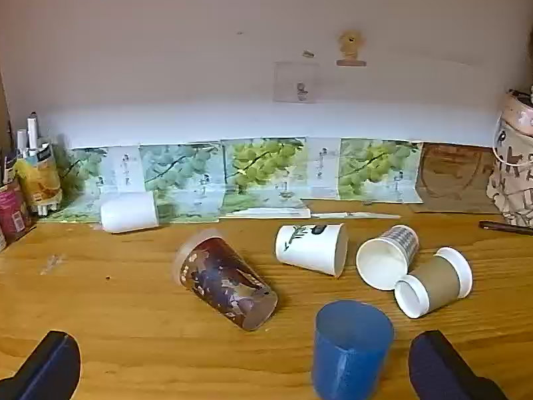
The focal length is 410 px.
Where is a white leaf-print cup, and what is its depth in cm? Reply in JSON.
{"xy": [311, 247], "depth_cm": 52.7}
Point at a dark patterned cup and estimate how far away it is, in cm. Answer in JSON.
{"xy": [227, 282], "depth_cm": 45.7}
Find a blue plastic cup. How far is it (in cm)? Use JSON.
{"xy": [351, 352], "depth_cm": 31.7}
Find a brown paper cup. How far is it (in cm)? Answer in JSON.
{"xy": [434, 282], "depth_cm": 44.8}
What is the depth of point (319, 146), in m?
0.717
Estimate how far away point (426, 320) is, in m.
0.466
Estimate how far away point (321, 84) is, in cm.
65.9
